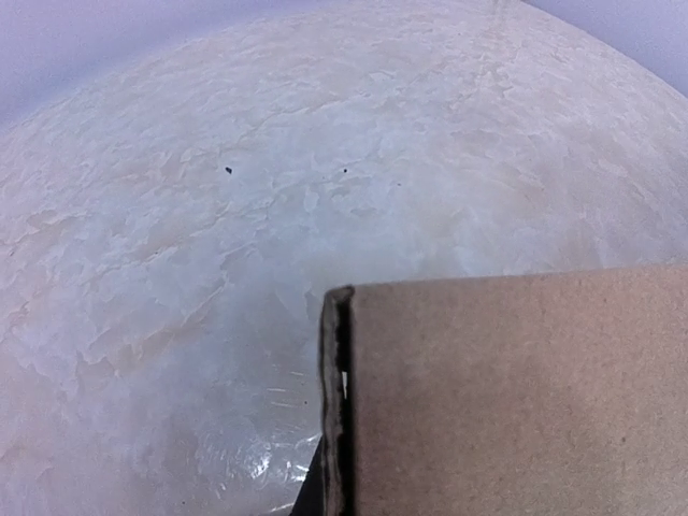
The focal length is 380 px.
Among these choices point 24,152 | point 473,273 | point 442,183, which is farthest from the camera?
point 24,152

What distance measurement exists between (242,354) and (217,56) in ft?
0.945

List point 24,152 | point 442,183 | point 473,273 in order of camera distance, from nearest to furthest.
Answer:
1. point 473,273
2. point 442,183
3. point 24,152

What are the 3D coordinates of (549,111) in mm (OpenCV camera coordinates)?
(160, -115, 252)

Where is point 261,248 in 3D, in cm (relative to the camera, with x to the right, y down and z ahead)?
(-3.9, -0.5, 17.3)

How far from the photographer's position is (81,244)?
176 mm

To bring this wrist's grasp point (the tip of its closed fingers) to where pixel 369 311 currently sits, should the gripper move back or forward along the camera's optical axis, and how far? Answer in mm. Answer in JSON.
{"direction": "back", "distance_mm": 46}

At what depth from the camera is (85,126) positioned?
248 millimetres

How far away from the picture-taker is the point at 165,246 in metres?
0.175

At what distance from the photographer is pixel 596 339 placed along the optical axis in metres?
0.047

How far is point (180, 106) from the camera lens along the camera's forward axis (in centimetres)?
25.2

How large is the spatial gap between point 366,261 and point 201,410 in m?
0.094

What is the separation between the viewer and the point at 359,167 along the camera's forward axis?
0.676ft

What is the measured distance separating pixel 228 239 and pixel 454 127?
15.8cm

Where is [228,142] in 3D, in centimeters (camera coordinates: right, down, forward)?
(-7.3, -7.2, 22.2)

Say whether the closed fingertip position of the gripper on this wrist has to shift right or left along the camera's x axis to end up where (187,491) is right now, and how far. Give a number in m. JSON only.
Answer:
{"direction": "left", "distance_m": 0.058}

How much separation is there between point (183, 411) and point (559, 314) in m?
0.132

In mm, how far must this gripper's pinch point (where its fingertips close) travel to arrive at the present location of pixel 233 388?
59

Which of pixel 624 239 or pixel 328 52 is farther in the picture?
pixel 328 52

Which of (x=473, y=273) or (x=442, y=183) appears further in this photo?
(x=442, y=183)

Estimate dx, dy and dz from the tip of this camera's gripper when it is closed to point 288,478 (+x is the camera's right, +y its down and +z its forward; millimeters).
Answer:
(-21, 25, 21)

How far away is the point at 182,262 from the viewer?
16.9 cm

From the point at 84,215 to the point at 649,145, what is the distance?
1.378 ft

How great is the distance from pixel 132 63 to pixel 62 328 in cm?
30.3

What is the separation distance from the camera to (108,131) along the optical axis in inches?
9.44

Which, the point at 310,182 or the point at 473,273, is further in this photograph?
the point at 310,182

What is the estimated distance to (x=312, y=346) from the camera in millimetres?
145
